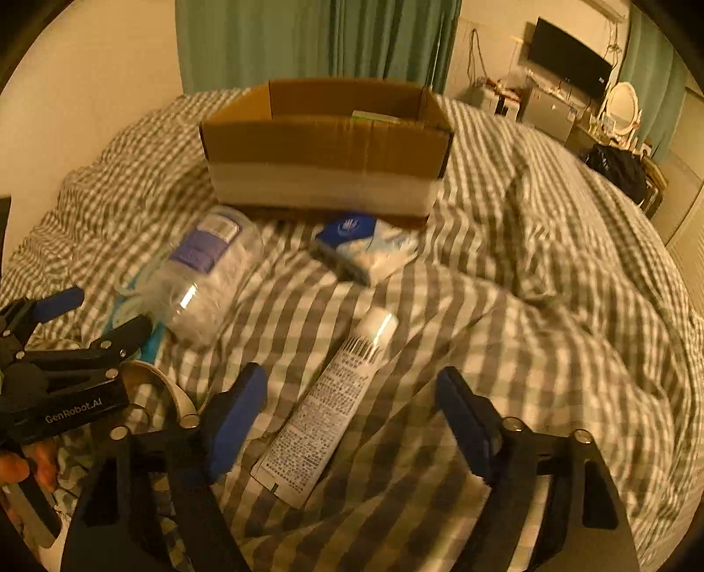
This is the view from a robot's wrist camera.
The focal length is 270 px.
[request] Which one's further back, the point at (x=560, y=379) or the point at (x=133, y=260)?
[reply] The point at (x=133, y=260).
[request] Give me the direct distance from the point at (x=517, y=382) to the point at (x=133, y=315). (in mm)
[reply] Roughly 255 millimetres.
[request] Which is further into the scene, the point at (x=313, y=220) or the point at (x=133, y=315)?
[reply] The point at (x=313, y=220).
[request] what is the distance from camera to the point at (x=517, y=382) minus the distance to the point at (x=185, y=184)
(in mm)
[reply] Roughly -159 millimetres.
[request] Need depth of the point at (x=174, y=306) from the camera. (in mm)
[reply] Roughly 149 millimetres.
